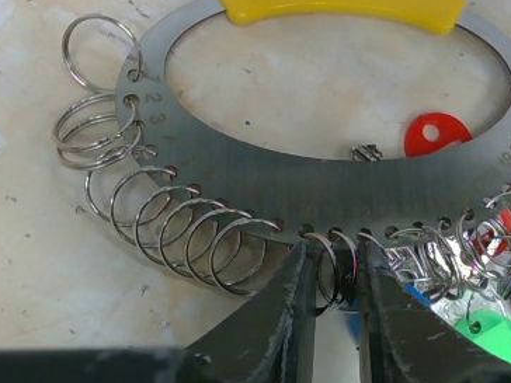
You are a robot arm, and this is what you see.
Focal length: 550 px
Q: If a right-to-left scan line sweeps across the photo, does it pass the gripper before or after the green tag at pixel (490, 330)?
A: after
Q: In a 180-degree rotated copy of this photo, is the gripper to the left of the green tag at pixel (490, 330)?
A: no
